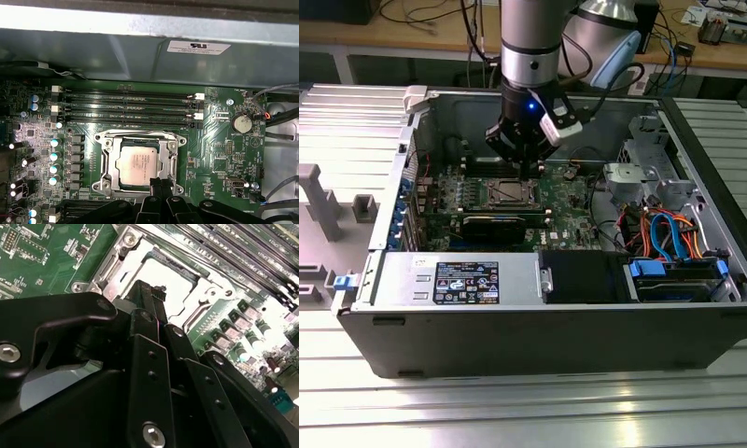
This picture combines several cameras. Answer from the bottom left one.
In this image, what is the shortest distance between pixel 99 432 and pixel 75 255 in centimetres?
14.8

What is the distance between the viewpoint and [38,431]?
0.06 metres

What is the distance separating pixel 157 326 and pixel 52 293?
11.3cm

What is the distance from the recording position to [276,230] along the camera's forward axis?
0.609 ft

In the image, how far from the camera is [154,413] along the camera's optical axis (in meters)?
0.07

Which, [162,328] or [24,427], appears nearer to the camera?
[24,427]

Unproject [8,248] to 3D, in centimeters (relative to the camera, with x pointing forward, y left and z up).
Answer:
(18.3, 9.7, 6.0)

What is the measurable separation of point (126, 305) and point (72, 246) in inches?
3.02

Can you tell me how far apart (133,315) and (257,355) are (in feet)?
0.52

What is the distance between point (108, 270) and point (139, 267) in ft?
0.07

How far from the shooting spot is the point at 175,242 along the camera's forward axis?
0.19 meters

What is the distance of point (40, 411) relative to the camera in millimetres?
66

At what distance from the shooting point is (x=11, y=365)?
66 mm

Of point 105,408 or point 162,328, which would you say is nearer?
point 105,408

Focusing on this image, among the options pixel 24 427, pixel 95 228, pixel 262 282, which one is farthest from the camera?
pixel 262 282

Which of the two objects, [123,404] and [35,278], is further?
[35,278]

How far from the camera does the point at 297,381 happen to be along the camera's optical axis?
0.24 meters

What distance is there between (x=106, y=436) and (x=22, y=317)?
4.2 centimetres

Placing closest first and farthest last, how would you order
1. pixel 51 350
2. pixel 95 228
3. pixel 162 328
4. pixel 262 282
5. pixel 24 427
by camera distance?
pixel 24 427, pixel 51 350, pixel 162 328, pixel 95 228, pixel 262 282

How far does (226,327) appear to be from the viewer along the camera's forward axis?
8.76 inches

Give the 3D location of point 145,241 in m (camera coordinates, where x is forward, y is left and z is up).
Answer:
(0.180, 0.003, 0.061)

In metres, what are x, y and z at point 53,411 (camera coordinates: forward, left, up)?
(0.068, 0.023, -0.018)

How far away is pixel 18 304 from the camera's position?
85 millimetres
